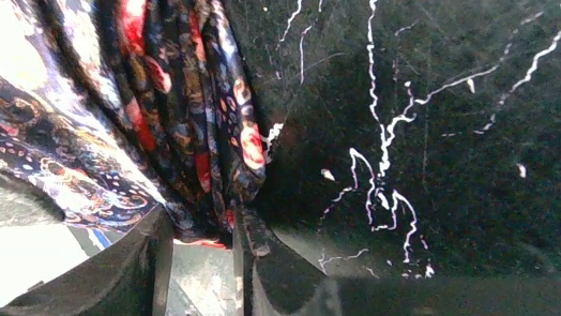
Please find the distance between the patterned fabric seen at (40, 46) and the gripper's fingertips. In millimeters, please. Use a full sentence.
The gap between the jaw tips and the patterned fabric is about 75 millimeters.

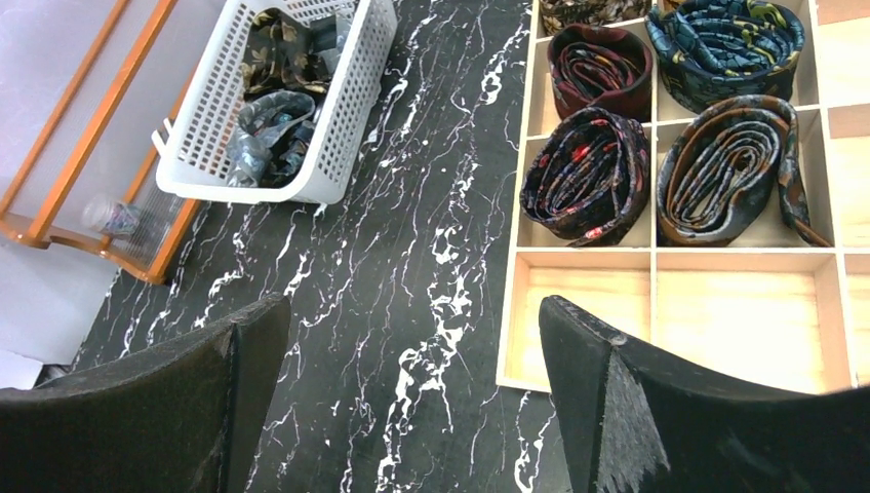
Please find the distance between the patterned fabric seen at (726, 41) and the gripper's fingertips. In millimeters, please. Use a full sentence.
The gap between the jaw tips and the patterned fabric seen at (726, 41) is about 364 millimeters.

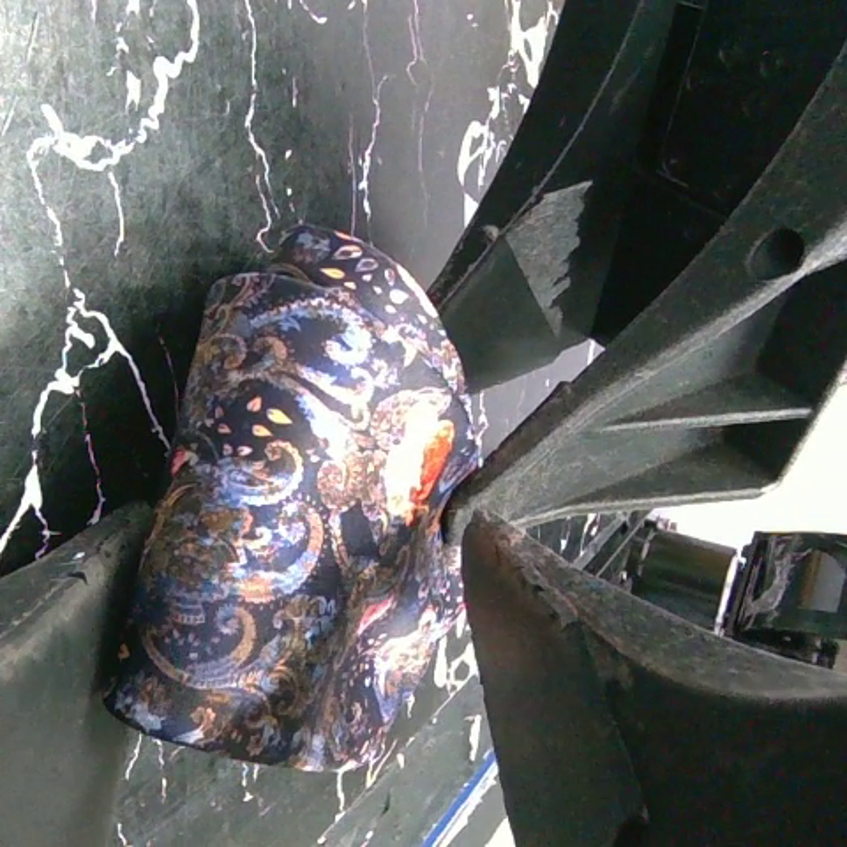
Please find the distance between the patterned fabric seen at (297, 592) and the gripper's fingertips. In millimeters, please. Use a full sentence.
The gap between the jaw tips and the patterned fabric is about 34 millimeters.

